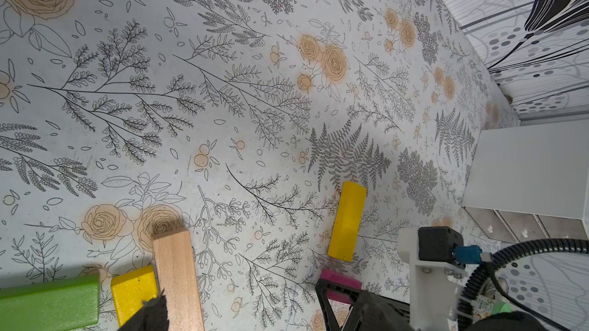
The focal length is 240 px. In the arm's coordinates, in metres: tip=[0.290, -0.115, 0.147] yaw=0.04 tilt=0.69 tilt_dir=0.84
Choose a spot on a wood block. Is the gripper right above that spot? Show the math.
Wood block: at (171, 245)
Where the gripper would land: (186, 235)
Error right in the picture ≈ -0.012 m
Error up in the picture ≈ -0.007 m
Picture right, in the arm's axes = (cos(yaw), sin(yaw)) = (cos(0.04), sin(0.04)) = (0.999, 0.040)
Picture up, in the arm's axes = (-sin(yaw), cos(yaw)) = (-0.040, 0.999)
Move = error right × picture right + error up × picture up = -0.012 × (0.999, 0.040) + (-0.007) × (-0.040, 0.999) = (-0.012, -0.007) m
Goal = tip + move = (0.290, -0.115) + (-0.012, -0.007) = (0.278, -0.122) m
Length of the move = √((-0.012)² + (-0.007)²) = 0.014 m
Lined up (within 0.02 m)? 0.014 < 0.02, so yes
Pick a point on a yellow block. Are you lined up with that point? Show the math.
Yellow block: at (353, 194)
Where the gripper would land: (186, 235)
Error right in the picture ≈ 0.205 m
Error up in the picture ≈ 0.025 m
Picture right, in the arm's axes = (cos(yaw), sin(yaw)) = (cos(0.04), sin(0.04)) = (0.999, 0.040)
Picture up, in the arm's axes = (-sin(yaw), cos(yaw)) = (-0.040, 0.999)
Move = error right × picture right + error up × picture up = 0.205 × (0.999, 0.040) + 0.025 × (-0.040, 0.999) = (0.204, 0.033) m
Goal = tip + move = (0.290, -0.115) + (0.204, 0.033) = (0.494, -0.082) m
Length of the move = √(0.204² + 0.033²) = 0.207 m
Lined up (within 0.02 m)? 0.207 ≥ 0.02, so no
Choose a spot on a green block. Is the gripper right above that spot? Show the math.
Green block: at (22, 313)
Where the gripper would land: (186, 235)
Error right in the picture ≈ -0.103 m
Error up in the picture ≈ -0.035 m
Picture right, in the arm's axes = (cos(yaw), sin(yaw)) = (cos(0.04), sin(0.04)) = (0.999, 0.040)
Picture up, in the arm's axes = (-sin(yaw), cos(yaw)) = (-0.040, 0.999)
Move = error right × picture right + error up × picture up = -0.103 × (0.999, 0.040) + (-0.035) × (-0.040, 0.999) = (-0.101, -0.039) m
Goal = tip + move = (0.290, -0.115) + (-0.101, -0.039) = (0.189, -0.154) m
Length of the move = √((-0.101)² + (-0.039)²) = 0.108 m
Lined up (within 0.02 m)? 0.108 ≥ 0.02, so no
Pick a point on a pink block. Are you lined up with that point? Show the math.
Pink block: at (332, 276)
Where the gripper would land: (186, 235)
Error right in the picture ≈ 0.178 m
Error up in the picture ≈ -0.070 m
Picture right, in the arm's axes = (cos(yaw), sin(yaw)) = (cos(0.04), sin(0.04)) = (0.999, 0.040)
Picture up, in the arm's axes = (-sin(yaw), cos(yaw)) = (-0.040, 0.999)
Move = error right × picture right + error up × picture up = 0.178 × (0.999, 0.040) + (-0.070) × (-0.040, 0.999) = (0.181, -0.063) m
Goal = tip + move = (0.290, -0.115) + (0.181, -0.063) = (0.471, -0.178) m
Length of the move = √(0.181² + (-0.063)²) = 0.192 m
Lined up (within 0.02 m)? 0.192 ≥ 0.02, so no
